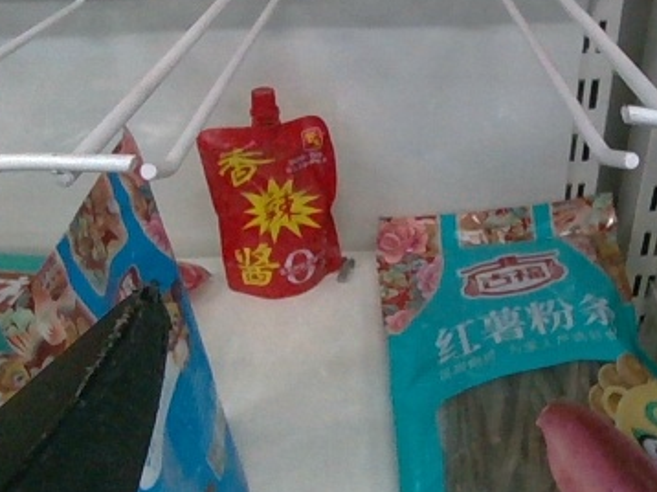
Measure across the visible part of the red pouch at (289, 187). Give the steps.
Actual size ≈ 9.1 cm
Edge pixels: (214, 205), (334, 178)
Size in the image = √((334 − 214)² + (205 − 178)²) = 123 px
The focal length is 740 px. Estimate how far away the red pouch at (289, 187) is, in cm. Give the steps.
Distance = focal length × actual size ÷ size in the image = 740 × 9.1 ÷ 123 = 54.7 cm
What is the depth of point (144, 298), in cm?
9.2
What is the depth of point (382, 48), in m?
0.552
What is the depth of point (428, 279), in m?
0.573
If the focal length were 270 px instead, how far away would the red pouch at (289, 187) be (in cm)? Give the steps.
Distance = focal length × actual size ÷ size in the image = 270 × 9.1 ÷ 123 = 20.0 cm
